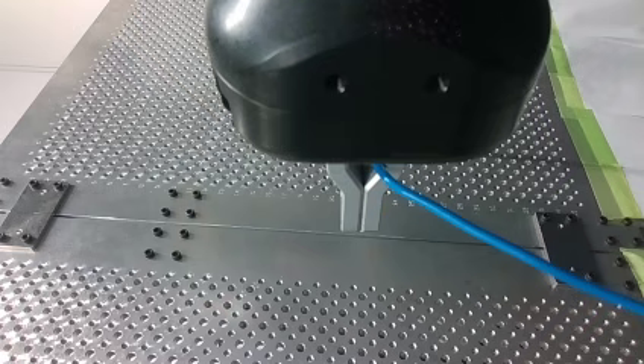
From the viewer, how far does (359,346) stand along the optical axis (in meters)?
0.453

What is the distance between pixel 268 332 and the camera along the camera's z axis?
45.9 cm

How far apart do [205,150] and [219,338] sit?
0.272 meters

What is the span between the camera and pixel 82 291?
48.5cm

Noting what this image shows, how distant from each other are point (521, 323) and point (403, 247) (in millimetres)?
144

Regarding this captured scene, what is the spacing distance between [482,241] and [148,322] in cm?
37.5

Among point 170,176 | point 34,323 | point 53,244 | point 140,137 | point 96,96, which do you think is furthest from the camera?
point 96,96

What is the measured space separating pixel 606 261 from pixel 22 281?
641mm

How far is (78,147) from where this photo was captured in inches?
24.58

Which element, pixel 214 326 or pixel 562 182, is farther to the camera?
pixel 562 182

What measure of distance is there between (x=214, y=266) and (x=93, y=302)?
125 mm

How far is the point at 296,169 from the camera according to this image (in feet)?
1.997

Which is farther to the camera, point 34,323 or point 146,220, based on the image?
point 146,220

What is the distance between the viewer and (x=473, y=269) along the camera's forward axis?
514 mm

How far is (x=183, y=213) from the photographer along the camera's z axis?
55.6 cm

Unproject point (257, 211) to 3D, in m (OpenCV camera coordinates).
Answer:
(-0.085, 0.019, 0.560)

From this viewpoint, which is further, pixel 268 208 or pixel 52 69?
pixel 52 69

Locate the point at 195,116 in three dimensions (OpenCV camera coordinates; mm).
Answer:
(-192, -117, 673)

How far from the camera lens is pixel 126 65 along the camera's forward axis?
2.456 ft

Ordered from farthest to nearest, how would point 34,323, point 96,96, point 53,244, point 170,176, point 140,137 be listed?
point 96,96 → point 140,137 → point 170,176 → point 53,244 → point 34,323

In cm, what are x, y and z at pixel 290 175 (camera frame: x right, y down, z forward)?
(-4.8, -2.8, 60.1)

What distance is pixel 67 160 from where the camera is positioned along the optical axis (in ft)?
2.000

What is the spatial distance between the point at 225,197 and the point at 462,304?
0.303 metres
